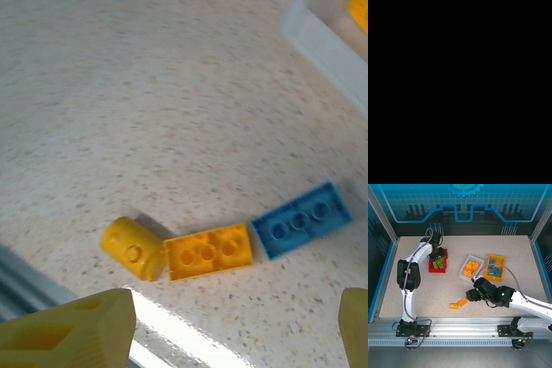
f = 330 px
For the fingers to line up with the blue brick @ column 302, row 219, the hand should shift two inches to the right.
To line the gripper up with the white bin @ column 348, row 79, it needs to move three inches to the right.
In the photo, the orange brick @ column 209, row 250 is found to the left of the gripper.
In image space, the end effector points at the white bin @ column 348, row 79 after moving up.
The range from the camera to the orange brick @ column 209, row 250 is ten inches.
